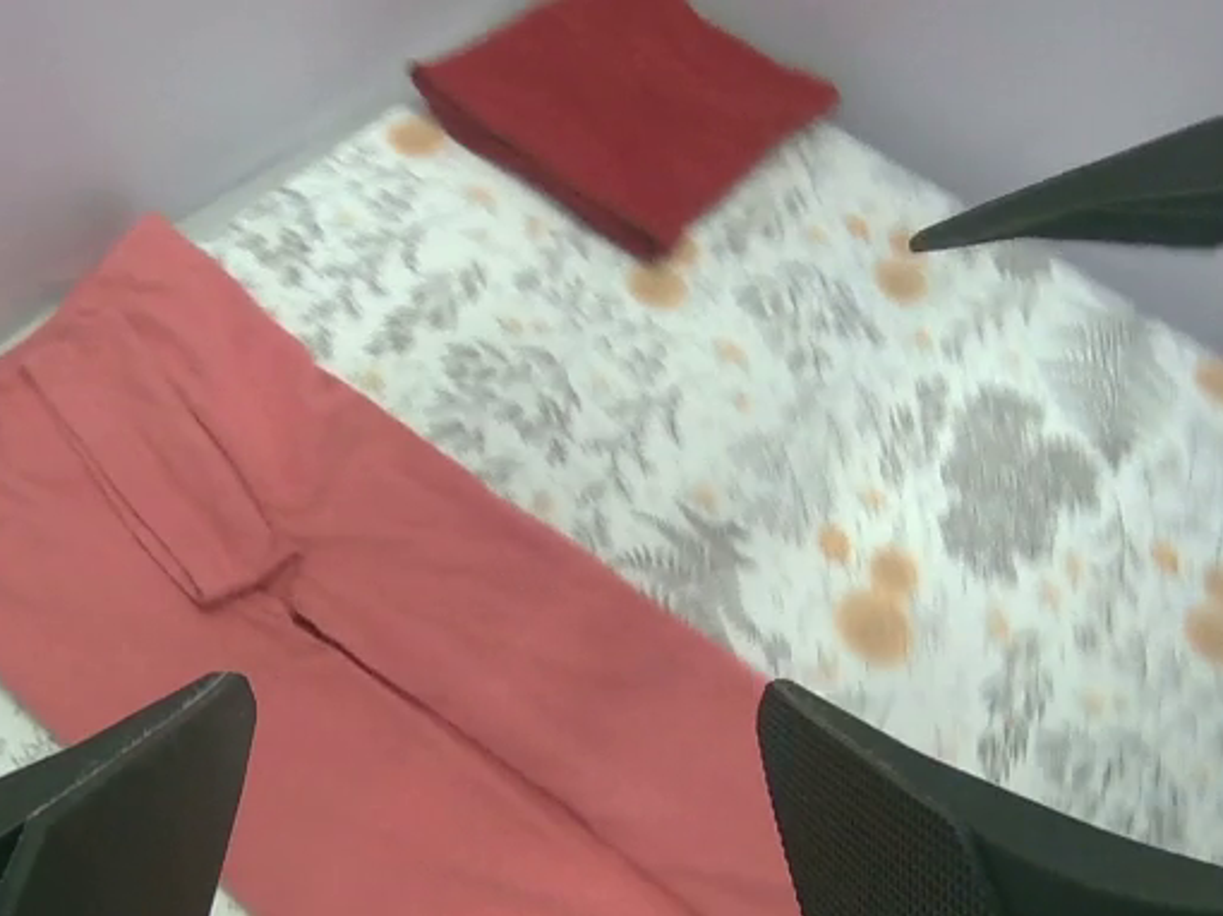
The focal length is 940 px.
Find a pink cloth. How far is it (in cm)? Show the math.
Location: (507, 828)
Opposite edges: (233, 890), (543, 526)
Size in pixels = √((543 − 233)² + (890 − 526)²) = 478 px
Real size ≈ 24.2 cm
Distance from the camera = focal length × real size ÷ size in pixels = 940 × 24.2 ÷ 478 = 47.6 cm
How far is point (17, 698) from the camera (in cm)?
43.9
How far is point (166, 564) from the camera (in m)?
0.468
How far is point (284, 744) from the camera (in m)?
0.450
